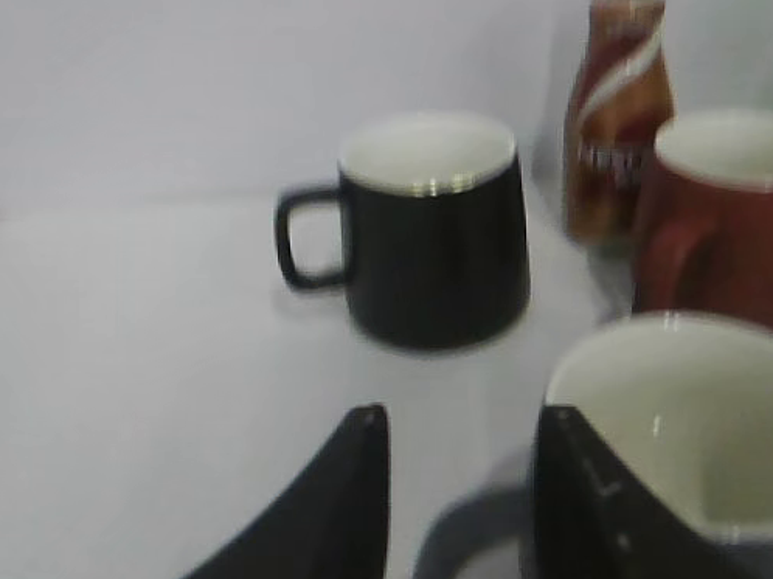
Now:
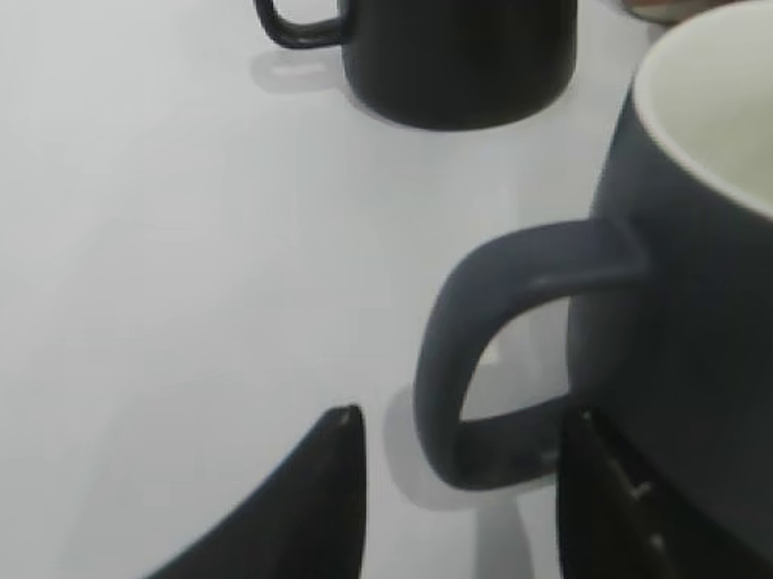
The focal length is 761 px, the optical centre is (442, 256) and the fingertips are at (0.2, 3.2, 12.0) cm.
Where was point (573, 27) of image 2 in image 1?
[526, 269]
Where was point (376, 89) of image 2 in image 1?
[373, 319]
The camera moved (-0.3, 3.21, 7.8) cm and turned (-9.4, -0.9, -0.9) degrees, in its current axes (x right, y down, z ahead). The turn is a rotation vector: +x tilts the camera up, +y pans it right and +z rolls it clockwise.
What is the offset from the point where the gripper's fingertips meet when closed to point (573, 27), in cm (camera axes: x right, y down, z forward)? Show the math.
Same point in image 1: (526, 269)
Lens distortion: small
Corrected for the turn = (526, 269) rotated by (9.4, 0.9, 0.9) degrees = (540, 145)
Parallax in y = 145 − 27 = 118 px
Pixels from centre = 145 − 256 = -111 px
Depth = (focal length × move down − pixels from centre × move ahead) ÷ parallax = (761 × 3.21 − (-111) × 7.8) ÷ 118 = (2442.81 − (-865.8)) ÷ 118 = 3308.61 ÷ 118 = 28.0 cm
Right of the camera = (x − centre x) × depth ÷ focal length = (573 − 442) × 28.0 ÷ 761 = 4.8 cm
Down from the camera = (y − centre y) × depth ÷ focal length = (27 − 256) × 28.0 ÷ 761 = -8.4 cm
Offset = (right, down, depth) − fingertips = (4.8, -8.4, 28.0) − (0.2, 3.2, 12.0) = (4.6, -11.6, 16.0) cm
Between the fingers? no
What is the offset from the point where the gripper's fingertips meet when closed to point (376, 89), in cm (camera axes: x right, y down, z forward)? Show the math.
Same point in image 1: (373, 319)
Lens distortion: small
Corrected for the turn = (373, 319) rotated by (9.4, 0.9, 0.9) degrees = (385, 193)
Parallax in y = 193 − 89 = 104 px
Pixels from centre = 193 − 256 = -63 px
Depth = (focal length × move down − pixels from centre × move ahead) ÷ parallax = (761 × 3.21 − (-63) × 7.8) ÷ 104 = (2442.81 − (-491.4)) ÷ 104 = 2934.21 ÷ 104 = 28.2 cm
Right of the camera = (x − centre x) × depth ÷ focal length = (376 − 442) × 28.2 ÷ 761 = -2.4 cm
Down from the camera = (y − centre y) × depth ÷ focal length = (89 − 256) × 28.2 ÷ 761 = -6.2 cm
Offset = (right, down, depth) − fingertips = (-2.4, -6.2, 28.2) − (0.2, 3.2, 12.0) = (-2.6, -9.4, 16.2) cm
Between the fingers? no
